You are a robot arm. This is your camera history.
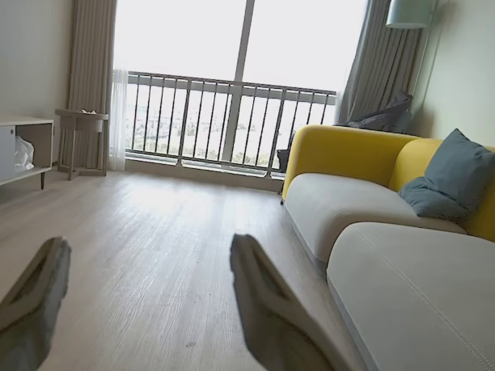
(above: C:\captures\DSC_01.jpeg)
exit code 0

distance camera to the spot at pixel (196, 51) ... 11 feet
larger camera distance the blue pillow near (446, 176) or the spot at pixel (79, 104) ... the spot at pixel (79, 104)
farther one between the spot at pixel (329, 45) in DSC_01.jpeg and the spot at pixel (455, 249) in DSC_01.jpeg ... the spot at pixel (329, 45) in DSC_01.jpeg
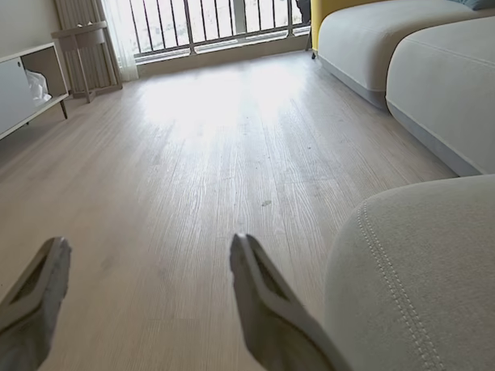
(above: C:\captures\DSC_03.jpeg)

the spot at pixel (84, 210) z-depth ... 4 feet
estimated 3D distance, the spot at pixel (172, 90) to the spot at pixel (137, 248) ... 6 feet
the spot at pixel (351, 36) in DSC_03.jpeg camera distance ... 6 feet
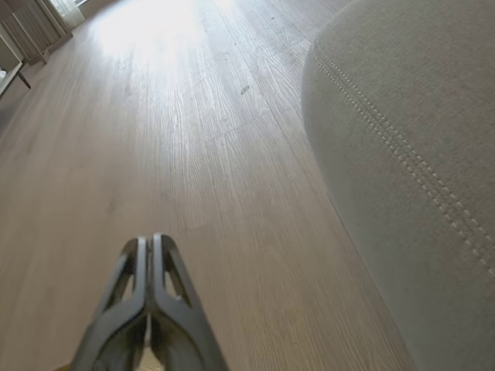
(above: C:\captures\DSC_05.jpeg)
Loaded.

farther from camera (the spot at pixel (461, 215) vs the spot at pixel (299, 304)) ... the spot at pixel (299, 304)
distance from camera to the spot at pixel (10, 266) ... 3 feet
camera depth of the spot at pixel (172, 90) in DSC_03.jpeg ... 9 feet
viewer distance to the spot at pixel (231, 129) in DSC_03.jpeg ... 6 feet
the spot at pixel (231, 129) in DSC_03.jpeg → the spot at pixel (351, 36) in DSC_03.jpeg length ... 2 feet
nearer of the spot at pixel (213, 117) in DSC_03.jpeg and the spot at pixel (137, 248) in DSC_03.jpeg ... the spot at pixel (137, 248) in DSC_03.jpeg
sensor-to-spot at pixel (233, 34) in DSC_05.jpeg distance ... 5 feet
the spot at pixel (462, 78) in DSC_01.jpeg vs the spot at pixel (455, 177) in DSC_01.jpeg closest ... the spot at pixel (455, 177) in DSC_01.jpeg
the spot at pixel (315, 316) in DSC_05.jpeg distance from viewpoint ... 2 feet
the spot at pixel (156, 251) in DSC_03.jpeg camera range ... 3 feet
